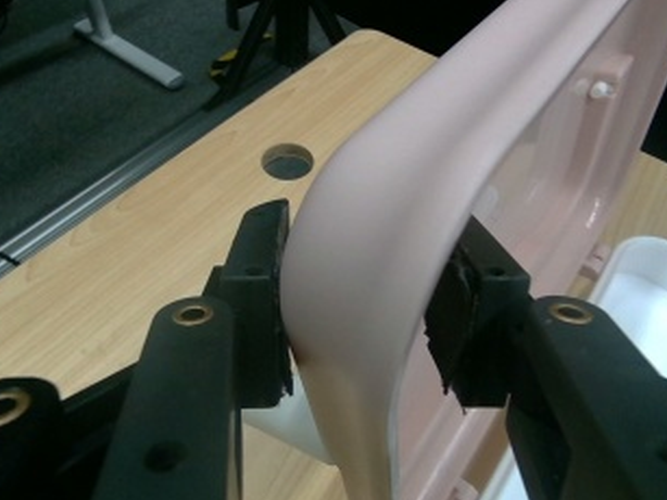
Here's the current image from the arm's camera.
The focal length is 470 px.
Which is farther from the spot the photo was taken from, the point at x=650, y=211 or the point at x=246, y=98?

point at x=246, y=98

Which is nearer to the camera, would you say: the point at x=329, y=368 or the table at x=285, y=164?

point at x=329, y=368

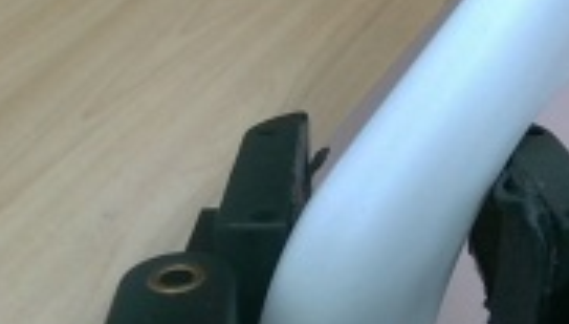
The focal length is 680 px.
Which is farther from the spot the photo was taken from, the point at x=168, y=246 or the rounded white handle at x=422, y=202?

point at x=168, y=246

Which is nearer to the camera, would you say: the point at x=539, y=319 or the point at x=227, y=130?

point at x=539, y=319

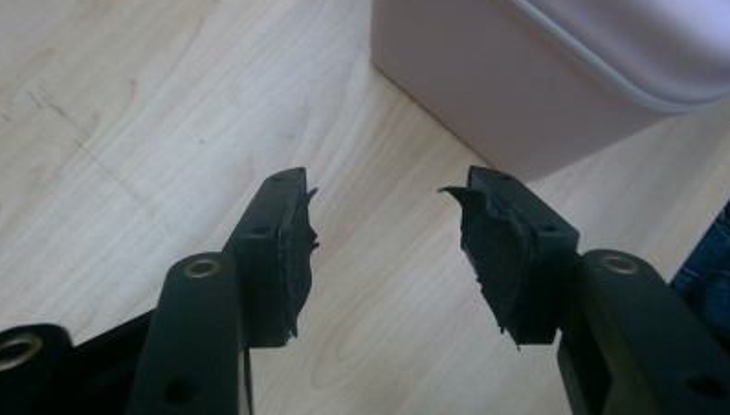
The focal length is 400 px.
Which is farther from the spot the photo was taken from, the point at x=371, y=399 or the box at x=560, y=72?

point at x=371, y=399

Which is nearer to the camera, would you say: the point at x=553, y=320 or the point at x=186, y=254?

point at x=553, y=320

